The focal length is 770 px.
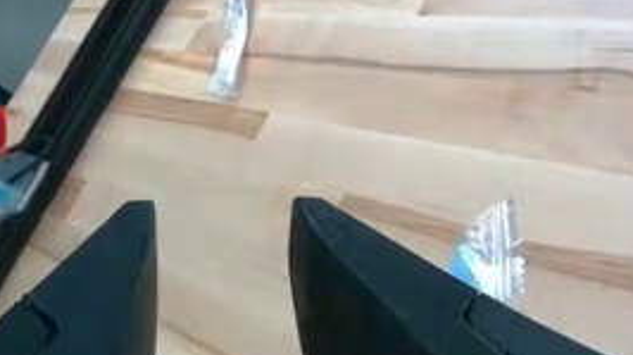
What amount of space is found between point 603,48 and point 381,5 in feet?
0.529

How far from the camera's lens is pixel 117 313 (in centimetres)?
7.1

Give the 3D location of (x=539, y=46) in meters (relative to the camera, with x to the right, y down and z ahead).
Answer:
(0.122, -0.075, 0.463)

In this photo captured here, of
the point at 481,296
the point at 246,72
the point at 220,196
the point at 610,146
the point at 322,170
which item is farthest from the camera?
the point at 246,72

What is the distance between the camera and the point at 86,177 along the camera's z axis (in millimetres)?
658

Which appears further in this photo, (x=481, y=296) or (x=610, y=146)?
(x=610, y=146)

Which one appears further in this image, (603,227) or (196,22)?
(196,22)

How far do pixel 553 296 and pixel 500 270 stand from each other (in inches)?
1.10

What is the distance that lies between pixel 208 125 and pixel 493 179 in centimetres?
24.0

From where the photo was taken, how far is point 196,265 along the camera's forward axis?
0.530 metres

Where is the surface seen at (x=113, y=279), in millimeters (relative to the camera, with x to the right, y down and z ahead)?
(-21, 10, 78)

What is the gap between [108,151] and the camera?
2.157 ft

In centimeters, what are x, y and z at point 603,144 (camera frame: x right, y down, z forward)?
(13.8, -1.8, 41.6)

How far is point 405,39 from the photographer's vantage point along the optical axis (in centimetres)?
52.4

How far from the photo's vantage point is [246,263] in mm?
506

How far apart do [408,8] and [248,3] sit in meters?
0.161

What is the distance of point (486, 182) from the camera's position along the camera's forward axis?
0.441m

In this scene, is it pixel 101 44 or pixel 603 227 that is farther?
pixel 101 44

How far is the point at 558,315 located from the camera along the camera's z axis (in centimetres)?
38.7

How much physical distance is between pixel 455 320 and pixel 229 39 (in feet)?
1.856

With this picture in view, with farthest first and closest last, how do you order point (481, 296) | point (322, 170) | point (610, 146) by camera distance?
point (322, 170)
point (610, 146)
point (481, 296)

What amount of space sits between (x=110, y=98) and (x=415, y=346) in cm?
66.1

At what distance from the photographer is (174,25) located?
697 mm
